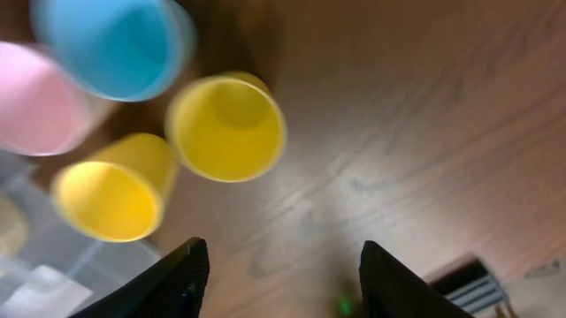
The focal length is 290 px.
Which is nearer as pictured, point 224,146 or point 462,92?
point 224,146

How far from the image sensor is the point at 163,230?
1.101 feet

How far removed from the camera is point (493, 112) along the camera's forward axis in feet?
0.896

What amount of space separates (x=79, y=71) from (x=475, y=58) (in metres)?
0.309

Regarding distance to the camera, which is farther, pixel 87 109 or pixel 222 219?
pixel 222 219

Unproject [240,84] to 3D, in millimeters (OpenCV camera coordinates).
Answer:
(-35, -66, 257)

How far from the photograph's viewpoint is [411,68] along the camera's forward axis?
25.5 centimetres

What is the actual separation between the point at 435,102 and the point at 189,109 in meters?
0.221

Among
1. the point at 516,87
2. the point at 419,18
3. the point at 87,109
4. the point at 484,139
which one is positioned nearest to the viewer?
the point at 87,109

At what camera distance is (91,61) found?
0.604 feet

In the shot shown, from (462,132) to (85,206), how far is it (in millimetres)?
351

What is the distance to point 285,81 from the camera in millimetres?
260

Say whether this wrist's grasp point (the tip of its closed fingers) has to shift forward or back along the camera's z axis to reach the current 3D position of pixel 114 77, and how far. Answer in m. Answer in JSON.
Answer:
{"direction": "forward", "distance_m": 0.094}

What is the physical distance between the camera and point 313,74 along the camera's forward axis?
25.8cm

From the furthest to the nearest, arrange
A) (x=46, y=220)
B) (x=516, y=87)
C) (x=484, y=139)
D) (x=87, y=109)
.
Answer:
(x=46, y=220) > (x=484, y=139) > (x=516, y=87) > (x=87, y=109)

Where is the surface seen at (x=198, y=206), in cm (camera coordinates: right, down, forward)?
(-9.1, 5.4, 32.0)

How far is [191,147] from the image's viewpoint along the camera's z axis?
0.212 m

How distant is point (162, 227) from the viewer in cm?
33.4

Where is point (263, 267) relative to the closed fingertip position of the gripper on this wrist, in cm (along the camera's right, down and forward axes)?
(-2.1, 10.3, 26.6)

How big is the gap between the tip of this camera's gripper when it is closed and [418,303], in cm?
4.6

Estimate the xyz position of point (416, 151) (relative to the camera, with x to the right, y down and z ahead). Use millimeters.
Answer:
(139, -6, 291)

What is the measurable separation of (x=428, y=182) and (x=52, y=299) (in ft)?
1.642

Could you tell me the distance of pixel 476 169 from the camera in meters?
0.300

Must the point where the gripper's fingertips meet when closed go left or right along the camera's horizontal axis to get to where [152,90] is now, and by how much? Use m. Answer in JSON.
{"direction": "left", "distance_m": 0.082}

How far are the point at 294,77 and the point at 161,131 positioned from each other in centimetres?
14.0

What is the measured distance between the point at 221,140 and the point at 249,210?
10.6cm
